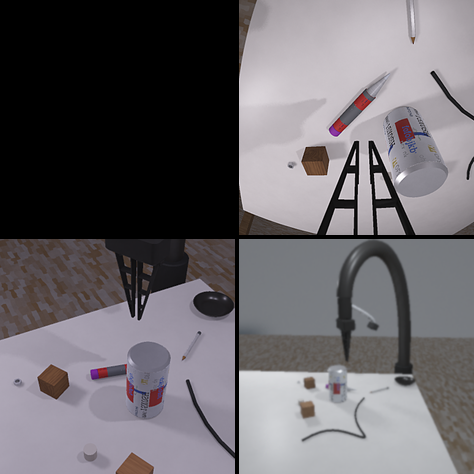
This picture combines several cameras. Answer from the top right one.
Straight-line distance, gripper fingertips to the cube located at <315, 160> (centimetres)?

15.9 cm

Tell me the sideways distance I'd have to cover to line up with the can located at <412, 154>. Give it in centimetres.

5.4 cm right

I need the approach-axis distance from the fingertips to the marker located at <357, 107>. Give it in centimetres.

10.0 cm

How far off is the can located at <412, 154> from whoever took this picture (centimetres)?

18.7 cm

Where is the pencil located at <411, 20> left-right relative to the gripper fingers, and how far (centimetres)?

6.2 cm right

